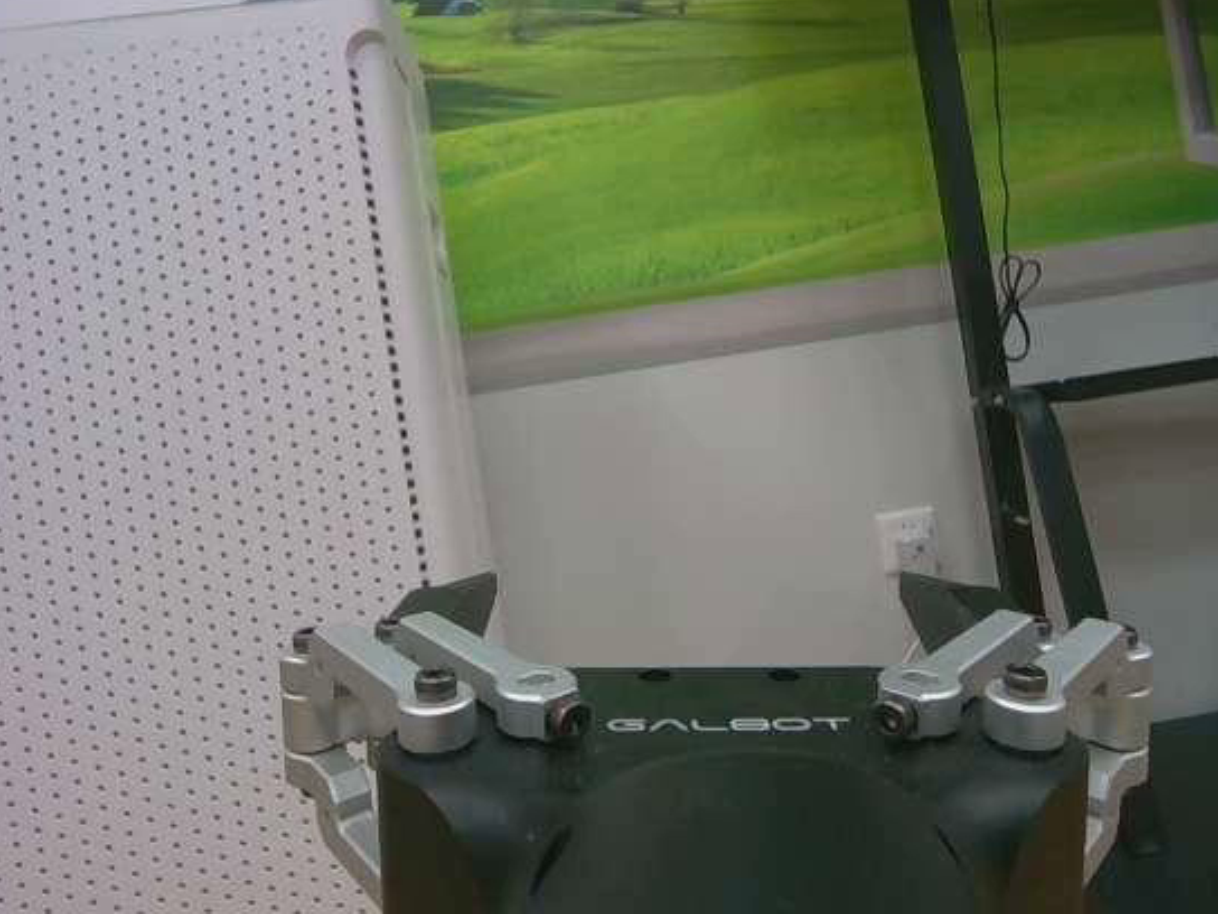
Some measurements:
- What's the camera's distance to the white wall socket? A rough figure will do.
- ~125 cm
